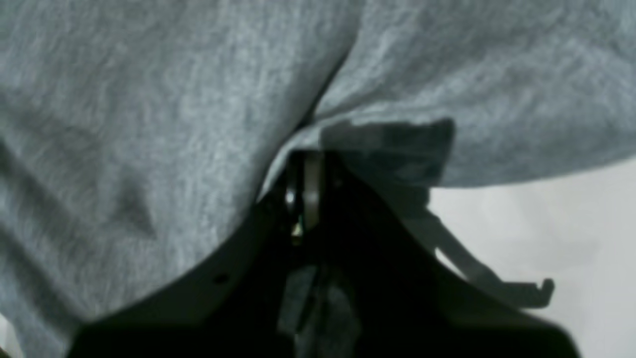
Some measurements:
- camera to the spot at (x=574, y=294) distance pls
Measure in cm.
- That's 9.8 centimeters.
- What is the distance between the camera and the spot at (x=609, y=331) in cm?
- Around 10.0 centimeters.
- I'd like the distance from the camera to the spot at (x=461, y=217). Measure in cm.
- Estimated at 9.6 centimeters.
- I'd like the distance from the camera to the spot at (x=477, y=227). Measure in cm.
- Estimated at 9.7 centimeters.
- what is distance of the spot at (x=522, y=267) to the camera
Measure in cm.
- Looks like 9.9 centimeters.
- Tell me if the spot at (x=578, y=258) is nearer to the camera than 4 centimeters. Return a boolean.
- false
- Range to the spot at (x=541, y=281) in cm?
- Roughly 9.9 centimeters.
